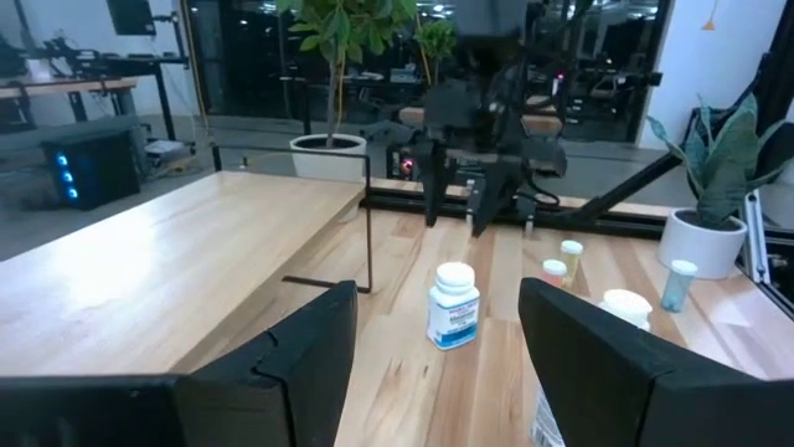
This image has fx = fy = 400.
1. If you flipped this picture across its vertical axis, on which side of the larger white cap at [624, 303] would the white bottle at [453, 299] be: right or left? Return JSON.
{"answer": "right"}
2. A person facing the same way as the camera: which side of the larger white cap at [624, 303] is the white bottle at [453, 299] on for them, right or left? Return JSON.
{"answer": "left"}
